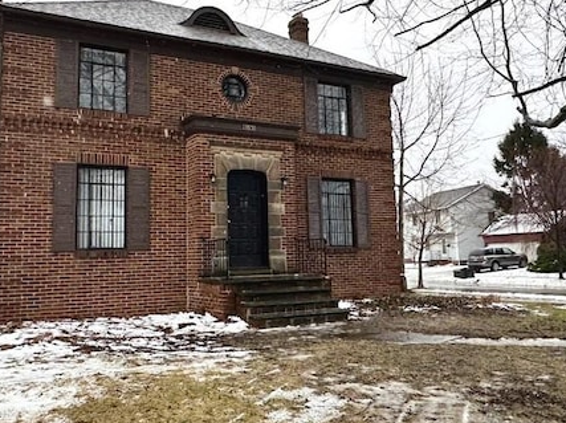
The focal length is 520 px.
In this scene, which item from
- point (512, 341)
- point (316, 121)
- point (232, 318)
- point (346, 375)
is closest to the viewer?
point (346, 375)

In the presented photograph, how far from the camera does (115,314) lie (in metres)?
10.2

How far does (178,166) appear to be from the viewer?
11160 millimetres

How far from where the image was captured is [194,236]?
35.8 ft

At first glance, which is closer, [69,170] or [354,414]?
[354,414]

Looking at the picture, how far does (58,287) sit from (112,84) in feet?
14.0

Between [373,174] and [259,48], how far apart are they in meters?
4.43

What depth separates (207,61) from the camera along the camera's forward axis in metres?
11.8

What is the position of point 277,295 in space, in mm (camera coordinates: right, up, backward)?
(-107, -1591, -10068)

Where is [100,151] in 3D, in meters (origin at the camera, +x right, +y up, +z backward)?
(-3.69, 1.20, -10.36)

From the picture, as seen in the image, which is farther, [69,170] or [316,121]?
[316,121]

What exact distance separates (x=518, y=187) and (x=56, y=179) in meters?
29.4

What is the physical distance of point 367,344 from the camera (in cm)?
743

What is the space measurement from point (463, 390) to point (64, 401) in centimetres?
361

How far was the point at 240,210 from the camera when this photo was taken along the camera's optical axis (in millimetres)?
11531

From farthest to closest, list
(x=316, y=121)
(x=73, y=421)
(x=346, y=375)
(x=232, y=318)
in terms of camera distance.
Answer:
1. (x=316, y=121)
2. (x=232, y=318)
3. (x=346, y=375)
4. (x=73, y=421)

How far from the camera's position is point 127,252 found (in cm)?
1044

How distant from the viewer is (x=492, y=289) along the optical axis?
66.8 ft

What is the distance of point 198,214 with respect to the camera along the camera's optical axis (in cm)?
1079

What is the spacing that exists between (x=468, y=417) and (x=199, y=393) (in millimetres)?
2320

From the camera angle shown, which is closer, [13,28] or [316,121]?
[13,28]

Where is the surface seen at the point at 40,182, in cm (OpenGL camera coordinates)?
(-461, 56, -976)

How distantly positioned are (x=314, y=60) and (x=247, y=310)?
22.5 ft
